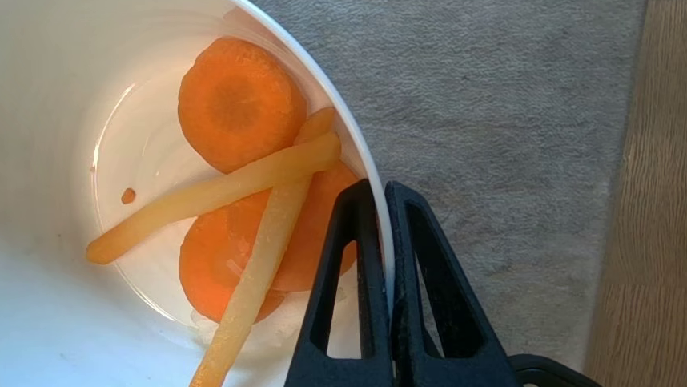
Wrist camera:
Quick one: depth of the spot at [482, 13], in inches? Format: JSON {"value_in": 27.9}
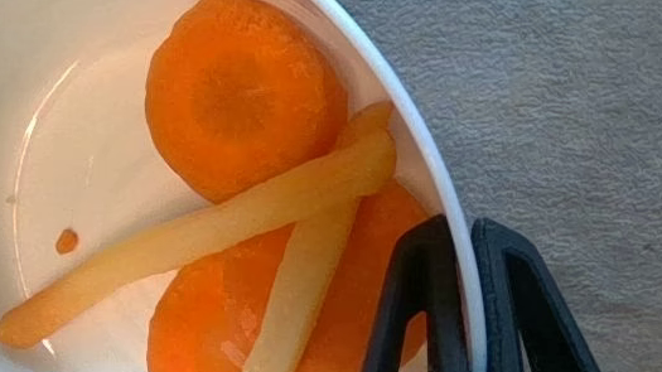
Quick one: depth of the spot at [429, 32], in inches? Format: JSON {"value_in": 29.3}
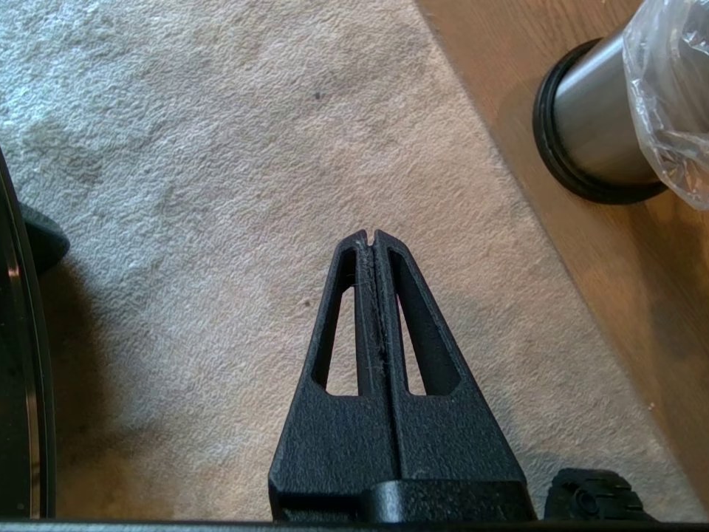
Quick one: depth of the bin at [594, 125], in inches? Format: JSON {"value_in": 23.8}
